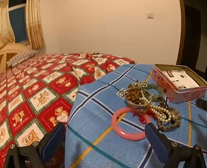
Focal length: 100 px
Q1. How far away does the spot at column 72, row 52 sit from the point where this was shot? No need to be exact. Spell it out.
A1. one hundred ninety-three centimetres

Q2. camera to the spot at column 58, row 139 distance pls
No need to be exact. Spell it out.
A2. eight centimetres

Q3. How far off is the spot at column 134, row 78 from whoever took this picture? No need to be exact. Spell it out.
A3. thirty-one centimetres

